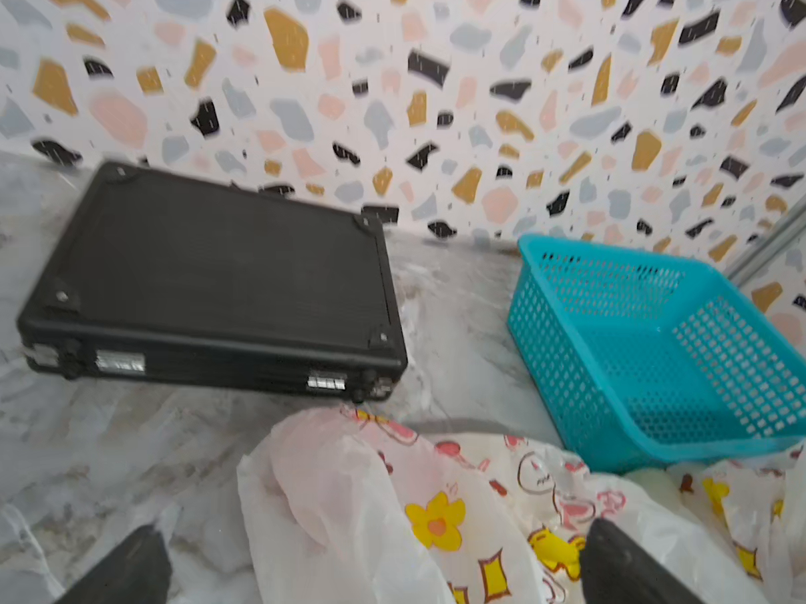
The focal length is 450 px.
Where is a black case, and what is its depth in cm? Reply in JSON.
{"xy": [202, 283], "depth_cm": 36.8}
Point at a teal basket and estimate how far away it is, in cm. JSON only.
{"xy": [669, 378], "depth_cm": 58.1}
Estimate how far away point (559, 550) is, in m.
0.281
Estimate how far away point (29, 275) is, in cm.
39.2
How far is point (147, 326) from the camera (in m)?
0.324
